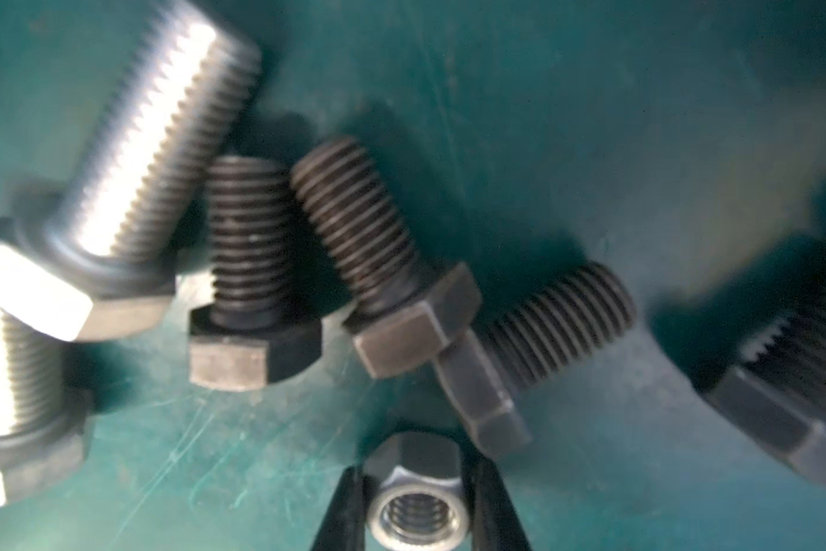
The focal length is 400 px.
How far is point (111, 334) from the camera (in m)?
0.07
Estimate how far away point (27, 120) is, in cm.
7.0
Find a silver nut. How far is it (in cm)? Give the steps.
Pixel: (415, 468)
Endpoints: (370, 499), (465, 489)
Apparent size = √((465 − 370)² + (499 − 489)²) = 96 px
Real size ≈ 2.0 cm
Depth = focal length × real size ÷ apparent size = 400 × 2.0 ÷ 96 = 8.3 cm
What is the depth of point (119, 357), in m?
0.09
